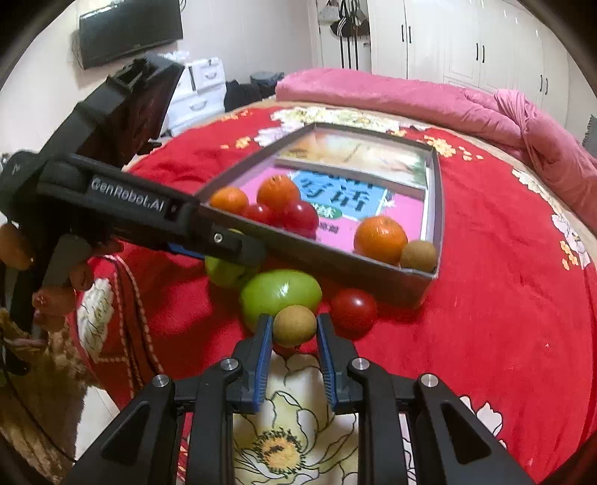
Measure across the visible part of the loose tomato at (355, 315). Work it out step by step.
Real size: about 3.3 cm
Edge pixels: (329, 303), (374, 324)
Size in the image = sqrt((374 - 329)^2 + (324 - 303)^2) = 50 px
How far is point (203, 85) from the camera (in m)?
1.091
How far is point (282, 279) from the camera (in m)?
0.141
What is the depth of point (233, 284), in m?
0.150
